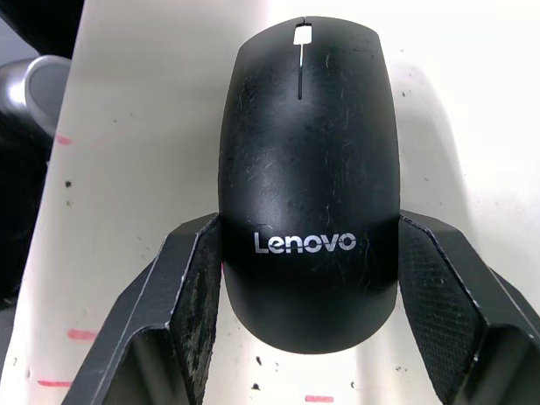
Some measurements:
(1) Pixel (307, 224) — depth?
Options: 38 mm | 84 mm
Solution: 84 mm
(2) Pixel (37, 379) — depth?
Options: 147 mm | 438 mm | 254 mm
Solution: 147 mm
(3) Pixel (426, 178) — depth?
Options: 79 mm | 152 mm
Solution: 152 mm
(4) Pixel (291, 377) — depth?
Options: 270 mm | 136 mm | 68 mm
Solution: 136 mm
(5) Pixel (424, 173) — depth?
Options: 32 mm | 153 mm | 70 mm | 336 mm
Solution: 153 mm
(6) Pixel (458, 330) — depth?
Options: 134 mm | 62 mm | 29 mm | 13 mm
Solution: 62 mm
